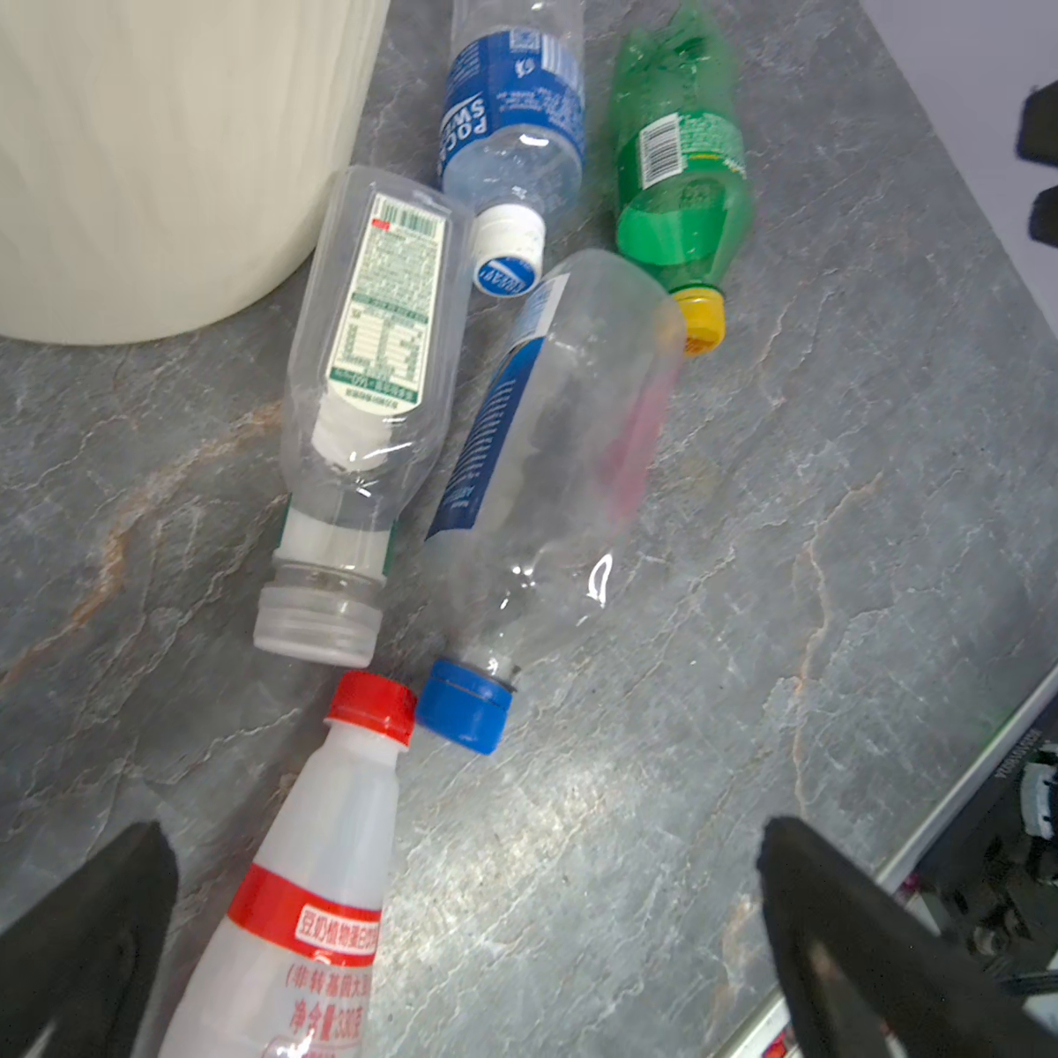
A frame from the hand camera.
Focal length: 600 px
If objects are stored in an array ordered by image column, with index 0 at the left, which gets the last index: the red-capped white bottle at 280,982 or the blue cap at 463,699?
=> the blue cap
If the gripper is at the image centre, which way, left or right, must it move in the image to get away from the red-capped white bottle at 280,982?
=> right
